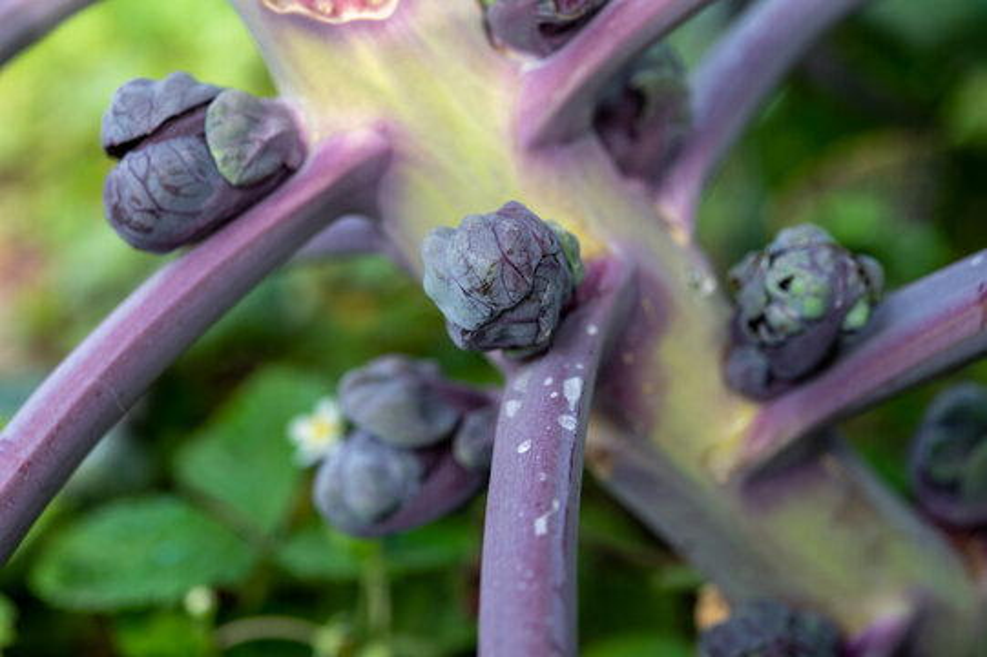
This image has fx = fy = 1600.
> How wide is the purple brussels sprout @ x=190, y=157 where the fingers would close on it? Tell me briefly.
Approximately 1.0 inches.
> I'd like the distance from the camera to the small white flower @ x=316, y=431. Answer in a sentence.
It's 14.8 inches away.
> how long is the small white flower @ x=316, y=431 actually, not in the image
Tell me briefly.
About 0.6 inches.
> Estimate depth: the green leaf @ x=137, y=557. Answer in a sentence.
Its depth is about 14.0 inches.
